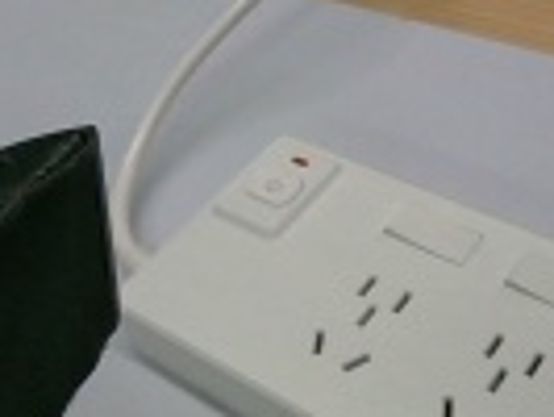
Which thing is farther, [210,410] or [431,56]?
[431,56]

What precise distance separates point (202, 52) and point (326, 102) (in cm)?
5.5

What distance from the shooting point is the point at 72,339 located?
9.0cm

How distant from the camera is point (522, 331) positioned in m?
0.25

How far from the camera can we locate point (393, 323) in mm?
264

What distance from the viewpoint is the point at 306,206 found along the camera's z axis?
0.997 feet

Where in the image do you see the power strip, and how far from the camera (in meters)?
(501,402), 0.238 meters

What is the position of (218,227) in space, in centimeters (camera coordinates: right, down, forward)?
(-1.8, 0.5, 30.7)

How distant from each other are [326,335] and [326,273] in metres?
0.02

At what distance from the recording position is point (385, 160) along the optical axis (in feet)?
1.14

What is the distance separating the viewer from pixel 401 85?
0.38 m

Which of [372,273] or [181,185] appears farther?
[181,185]

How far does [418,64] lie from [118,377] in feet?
0.57

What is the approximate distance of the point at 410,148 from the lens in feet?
1.14

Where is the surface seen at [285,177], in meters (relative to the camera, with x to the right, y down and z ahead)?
(0.004, -0.011, 0.314)

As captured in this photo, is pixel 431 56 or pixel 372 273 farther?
pixel 431 56

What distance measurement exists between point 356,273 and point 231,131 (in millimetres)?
119

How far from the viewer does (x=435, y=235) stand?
11.10 inches
